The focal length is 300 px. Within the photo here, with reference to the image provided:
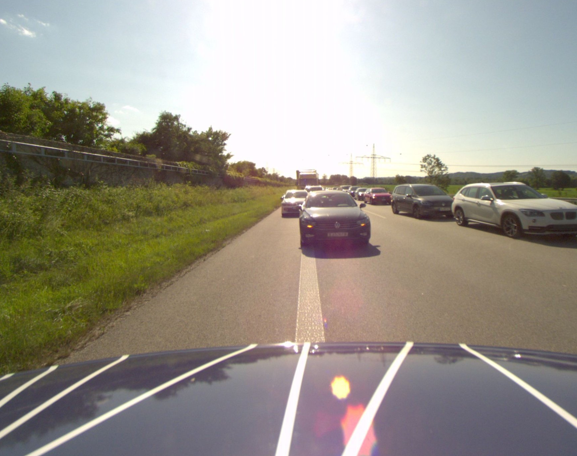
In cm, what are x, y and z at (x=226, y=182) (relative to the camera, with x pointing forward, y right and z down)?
(2945, -585, -449)

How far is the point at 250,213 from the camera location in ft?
68.3

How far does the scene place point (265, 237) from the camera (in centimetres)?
1059

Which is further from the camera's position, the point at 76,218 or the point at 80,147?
the point at 80,147

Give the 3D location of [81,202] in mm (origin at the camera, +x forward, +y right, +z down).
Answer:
(9398, -6082, -812)

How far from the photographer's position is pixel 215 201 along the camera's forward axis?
812 inches

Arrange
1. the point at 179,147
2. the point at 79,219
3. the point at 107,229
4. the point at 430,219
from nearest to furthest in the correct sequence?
the point at 79,219 < the point at 107,229 < the point at 430,219 < the point at 179,147

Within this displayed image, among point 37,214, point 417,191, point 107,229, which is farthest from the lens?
point 417,191

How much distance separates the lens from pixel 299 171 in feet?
131

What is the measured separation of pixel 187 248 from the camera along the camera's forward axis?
847 centimetres

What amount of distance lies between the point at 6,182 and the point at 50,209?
141 centimetres

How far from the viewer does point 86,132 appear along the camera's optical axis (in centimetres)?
1294

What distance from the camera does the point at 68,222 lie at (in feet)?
27.5

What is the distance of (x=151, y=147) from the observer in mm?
21282

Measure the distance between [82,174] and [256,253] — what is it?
714 cm

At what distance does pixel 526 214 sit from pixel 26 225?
11975 millimetres

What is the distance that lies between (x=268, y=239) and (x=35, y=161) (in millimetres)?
6990

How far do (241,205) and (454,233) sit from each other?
17950mm

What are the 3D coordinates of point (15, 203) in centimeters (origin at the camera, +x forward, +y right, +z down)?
(767, -646, -64)

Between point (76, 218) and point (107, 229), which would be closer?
point (76, 218)

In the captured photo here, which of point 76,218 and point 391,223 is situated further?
point 391,223

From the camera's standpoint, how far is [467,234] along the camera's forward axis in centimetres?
975

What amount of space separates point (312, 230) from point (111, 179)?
9197 millimetres
